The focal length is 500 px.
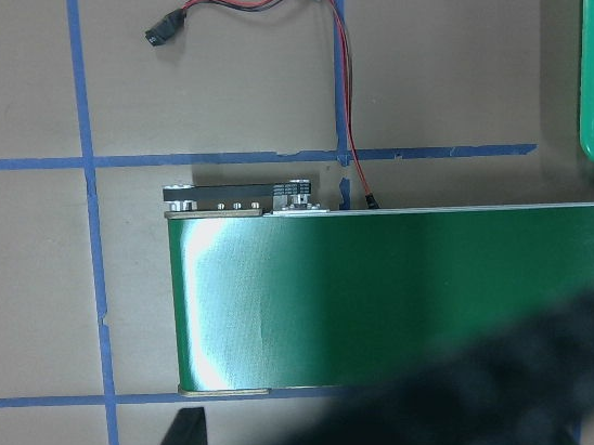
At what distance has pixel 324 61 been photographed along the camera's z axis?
46.9 centimetres

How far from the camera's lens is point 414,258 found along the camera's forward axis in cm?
41.9

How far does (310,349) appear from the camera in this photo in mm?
429

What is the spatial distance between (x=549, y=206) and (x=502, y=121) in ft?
0.339

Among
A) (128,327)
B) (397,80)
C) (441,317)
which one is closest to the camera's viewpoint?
(441,317)

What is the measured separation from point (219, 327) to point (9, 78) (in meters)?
0.302

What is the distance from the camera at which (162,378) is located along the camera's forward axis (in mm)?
509

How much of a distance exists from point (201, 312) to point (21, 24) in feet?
1.016

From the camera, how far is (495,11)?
1.516 ft

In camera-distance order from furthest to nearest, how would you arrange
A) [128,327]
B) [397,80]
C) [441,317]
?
[128,327] → [397,80] → [441,317]

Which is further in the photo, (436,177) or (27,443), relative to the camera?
(27,443)

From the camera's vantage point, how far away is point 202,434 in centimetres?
13.9

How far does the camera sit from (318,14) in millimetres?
464

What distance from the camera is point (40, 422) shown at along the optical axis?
1.696 ft

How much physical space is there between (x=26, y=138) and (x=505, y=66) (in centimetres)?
45.3

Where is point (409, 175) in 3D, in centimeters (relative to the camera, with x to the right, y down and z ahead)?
(10.8, -4.5, 48.1)

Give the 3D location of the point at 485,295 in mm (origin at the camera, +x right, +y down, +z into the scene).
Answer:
(160, 62, 422)

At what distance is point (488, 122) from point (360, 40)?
14.4 centimetres

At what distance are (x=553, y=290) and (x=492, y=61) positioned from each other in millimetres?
218

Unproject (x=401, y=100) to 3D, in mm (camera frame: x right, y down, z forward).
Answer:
(98, -115, 473)

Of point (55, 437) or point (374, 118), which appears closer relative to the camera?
point (374, 118)

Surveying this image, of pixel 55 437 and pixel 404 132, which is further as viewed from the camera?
pixel 55 437

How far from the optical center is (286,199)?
17.35 inches
